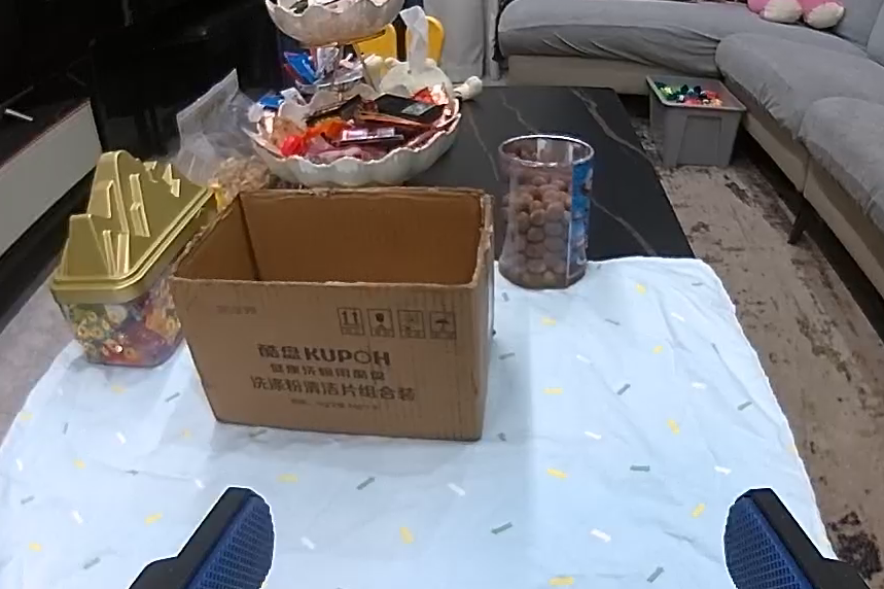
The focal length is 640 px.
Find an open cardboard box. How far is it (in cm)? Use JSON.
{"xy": [347, 316], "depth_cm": 42.9}
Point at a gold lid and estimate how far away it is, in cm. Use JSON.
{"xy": [131, 265], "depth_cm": 53.0}
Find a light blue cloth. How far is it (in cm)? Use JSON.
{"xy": [429, 532], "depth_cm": 43.2}
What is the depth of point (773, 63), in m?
1.54
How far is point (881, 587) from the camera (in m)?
0.76
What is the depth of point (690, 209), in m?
1.69
